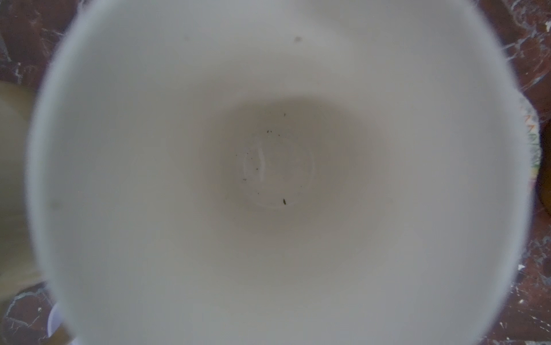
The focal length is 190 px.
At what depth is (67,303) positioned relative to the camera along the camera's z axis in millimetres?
59

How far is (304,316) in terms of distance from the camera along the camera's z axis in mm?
91

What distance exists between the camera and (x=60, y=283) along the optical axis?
0.060m

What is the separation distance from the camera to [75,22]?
6.25 inches

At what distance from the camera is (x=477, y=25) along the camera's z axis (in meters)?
0.116

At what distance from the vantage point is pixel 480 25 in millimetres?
123

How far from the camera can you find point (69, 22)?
0.521ft
